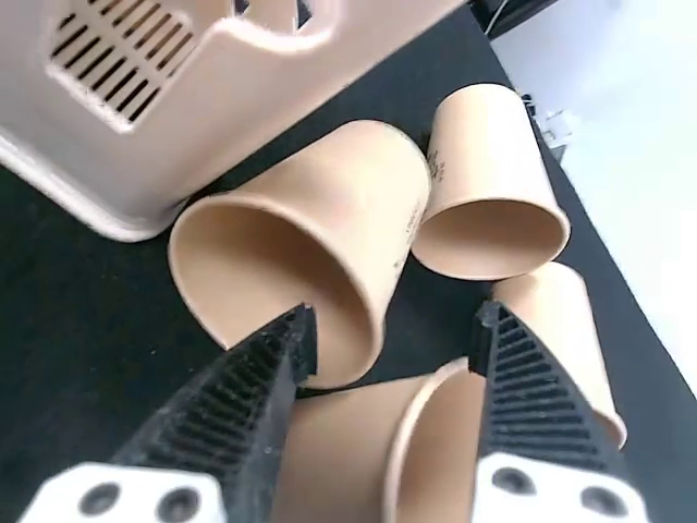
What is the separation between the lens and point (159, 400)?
0.556ft

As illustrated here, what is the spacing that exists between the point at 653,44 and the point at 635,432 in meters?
1.081

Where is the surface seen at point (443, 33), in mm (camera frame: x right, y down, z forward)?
(76, -166, 372)

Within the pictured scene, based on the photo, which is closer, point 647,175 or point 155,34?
point 155,34

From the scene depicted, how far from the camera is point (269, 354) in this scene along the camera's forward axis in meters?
0.113

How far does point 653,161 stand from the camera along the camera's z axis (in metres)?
0.941

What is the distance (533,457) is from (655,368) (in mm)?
475

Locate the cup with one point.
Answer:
[295,251]

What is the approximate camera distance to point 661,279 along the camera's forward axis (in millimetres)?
782

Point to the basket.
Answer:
(219, 88)

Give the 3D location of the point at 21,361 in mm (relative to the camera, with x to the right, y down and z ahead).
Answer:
(-95, 31, 147)

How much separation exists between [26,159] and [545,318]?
0.760ft

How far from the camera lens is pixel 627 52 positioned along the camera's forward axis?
1.194m

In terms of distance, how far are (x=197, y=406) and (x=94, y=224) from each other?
9.9 cm

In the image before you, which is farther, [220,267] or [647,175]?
[647,175]

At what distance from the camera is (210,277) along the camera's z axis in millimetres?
180

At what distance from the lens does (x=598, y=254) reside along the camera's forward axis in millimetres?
440

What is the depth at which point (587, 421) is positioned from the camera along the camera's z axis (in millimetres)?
92

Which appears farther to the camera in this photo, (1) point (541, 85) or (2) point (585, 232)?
(1) point (541, 85)
